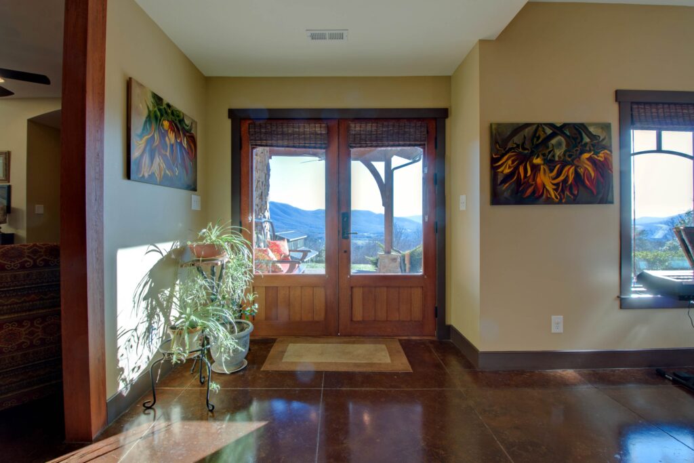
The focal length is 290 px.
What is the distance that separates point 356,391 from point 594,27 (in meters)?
3.38

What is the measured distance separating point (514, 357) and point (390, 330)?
112cm

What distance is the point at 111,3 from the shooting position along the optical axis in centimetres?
176

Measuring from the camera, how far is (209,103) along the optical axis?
9.80 ft

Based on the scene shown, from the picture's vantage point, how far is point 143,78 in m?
2.04

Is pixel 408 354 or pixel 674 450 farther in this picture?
pixel 408 354

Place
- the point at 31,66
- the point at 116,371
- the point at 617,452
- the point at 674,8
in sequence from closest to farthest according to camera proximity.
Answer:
the point at 617,452, the point at 116,371, the point at 674,8, the point at 31,66

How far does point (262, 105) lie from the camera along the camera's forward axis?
2971 mm

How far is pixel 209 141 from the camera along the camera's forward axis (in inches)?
118

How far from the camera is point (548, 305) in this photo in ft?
7.77

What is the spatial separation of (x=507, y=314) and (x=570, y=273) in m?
0.61

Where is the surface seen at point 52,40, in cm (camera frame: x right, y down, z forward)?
(-279, -181, 279)

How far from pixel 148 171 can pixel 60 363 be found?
140 cm

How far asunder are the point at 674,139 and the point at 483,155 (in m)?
1.65

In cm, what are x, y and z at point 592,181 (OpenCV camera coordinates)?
(195, -40, 234)

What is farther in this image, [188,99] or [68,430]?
[188,99]

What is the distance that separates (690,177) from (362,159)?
2.78 meters

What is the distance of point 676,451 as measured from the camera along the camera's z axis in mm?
1521

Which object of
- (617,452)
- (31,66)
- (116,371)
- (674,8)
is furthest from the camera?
(31,66)

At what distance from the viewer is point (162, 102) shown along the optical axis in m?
2.22

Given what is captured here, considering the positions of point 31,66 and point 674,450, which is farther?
point 31,66

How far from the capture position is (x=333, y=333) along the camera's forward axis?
3027 mm

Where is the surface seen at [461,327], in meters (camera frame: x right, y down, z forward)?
(1.06, 0.89, 2.73)
